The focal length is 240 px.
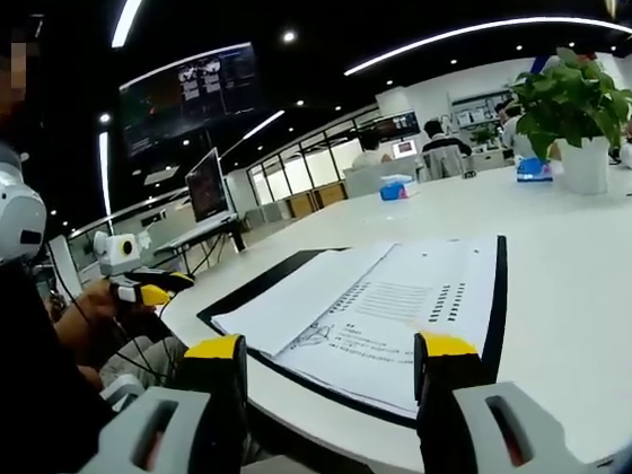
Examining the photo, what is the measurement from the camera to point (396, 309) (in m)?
0.23

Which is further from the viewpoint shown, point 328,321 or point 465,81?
point 465,81

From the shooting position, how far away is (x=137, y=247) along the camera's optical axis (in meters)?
0.33

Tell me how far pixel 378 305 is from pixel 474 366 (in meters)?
0.20

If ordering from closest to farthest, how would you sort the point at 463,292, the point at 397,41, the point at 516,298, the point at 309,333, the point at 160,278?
the point at 516,298
the point at 463,292
the point at 309,333
the point at 160,278
the point at 397,41

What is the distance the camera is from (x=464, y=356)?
68 millimetres

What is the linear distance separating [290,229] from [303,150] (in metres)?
4.96

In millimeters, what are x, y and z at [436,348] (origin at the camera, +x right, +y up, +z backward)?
(46, -44, -77)

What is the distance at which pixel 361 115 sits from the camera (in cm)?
522.5

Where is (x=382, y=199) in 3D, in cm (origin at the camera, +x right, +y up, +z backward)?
(29.1, 16.8, -101.4)

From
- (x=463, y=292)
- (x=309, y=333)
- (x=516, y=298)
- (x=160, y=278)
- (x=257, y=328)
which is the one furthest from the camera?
(x=160, y=278)

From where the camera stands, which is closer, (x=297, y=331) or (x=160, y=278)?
(x=297, y=331)

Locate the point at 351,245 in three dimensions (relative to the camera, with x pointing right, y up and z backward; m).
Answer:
(0.080, -0.019, -0.533)

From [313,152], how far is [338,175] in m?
0.83

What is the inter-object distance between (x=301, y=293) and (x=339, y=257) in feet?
0.43

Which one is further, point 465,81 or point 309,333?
point 465,81

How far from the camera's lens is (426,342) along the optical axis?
0.08 m

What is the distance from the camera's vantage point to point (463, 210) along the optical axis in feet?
1.57

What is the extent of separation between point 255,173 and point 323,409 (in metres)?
5.88

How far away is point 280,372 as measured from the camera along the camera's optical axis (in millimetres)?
210

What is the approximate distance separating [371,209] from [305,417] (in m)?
0.80

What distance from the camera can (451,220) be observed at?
1.474 feet

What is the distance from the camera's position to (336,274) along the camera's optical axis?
38.5 cm
